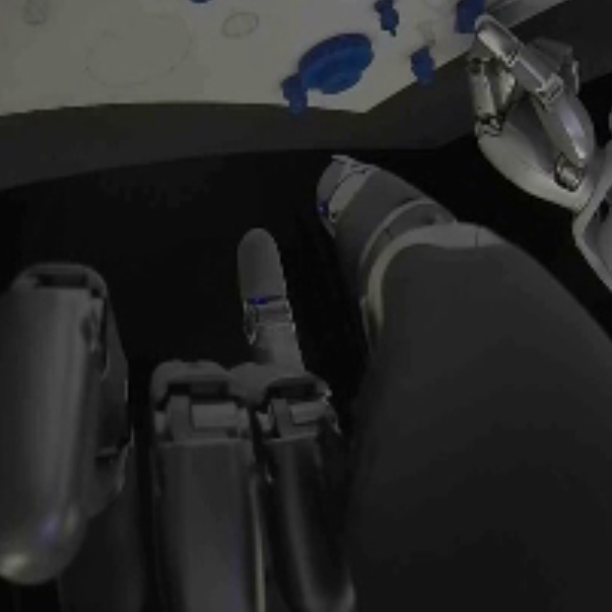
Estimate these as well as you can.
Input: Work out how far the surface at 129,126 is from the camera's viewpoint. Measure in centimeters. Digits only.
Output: 30.1
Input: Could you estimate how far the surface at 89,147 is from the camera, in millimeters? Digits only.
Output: 301
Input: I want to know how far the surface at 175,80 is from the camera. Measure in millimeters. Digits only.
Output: 259
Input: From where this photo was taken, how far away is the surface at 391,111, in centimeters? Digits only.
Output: 50.8
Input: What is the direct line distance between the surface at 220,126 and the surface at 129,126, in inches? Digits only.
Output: 3.8
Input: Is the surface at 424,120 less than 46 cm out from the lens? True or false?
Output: false
